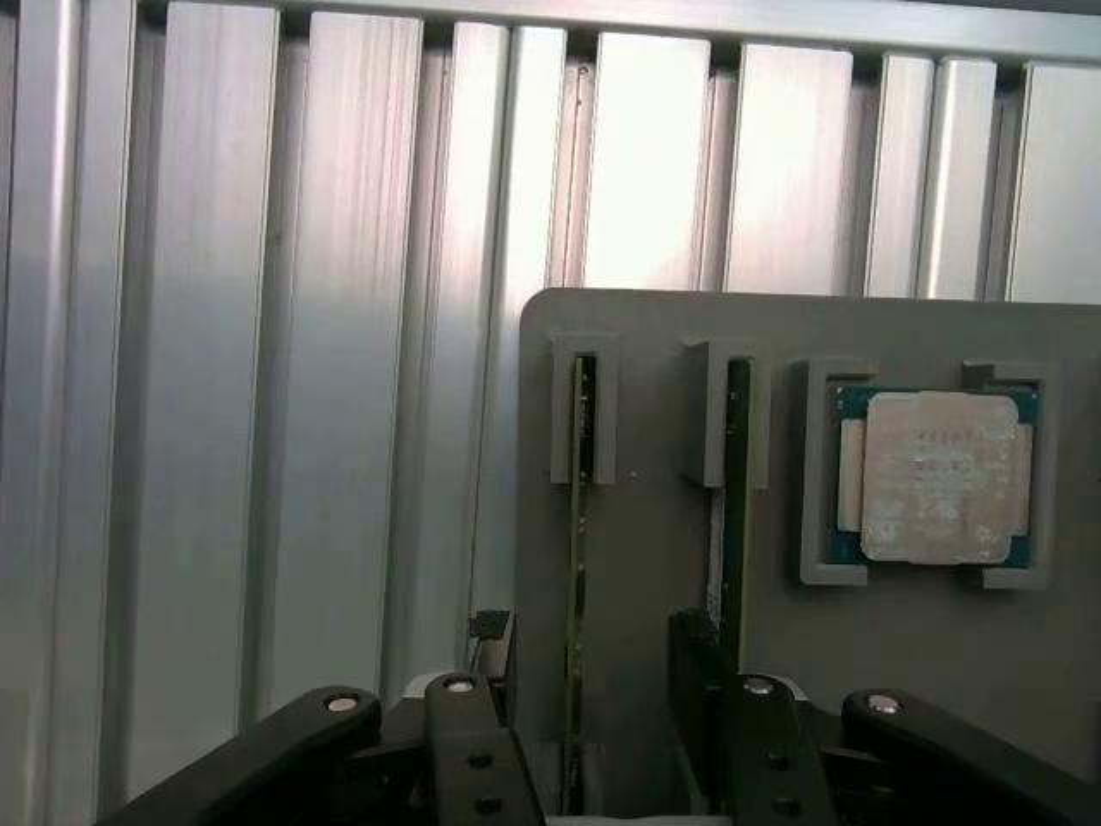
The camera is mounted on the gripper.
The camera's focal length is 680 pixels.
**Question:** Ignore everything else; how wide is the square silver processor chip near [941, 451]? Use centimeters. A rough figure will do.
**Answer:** 4 centimeters

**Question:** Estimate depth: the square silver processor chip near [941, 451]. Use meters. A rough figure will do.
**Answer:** 0.17 meters

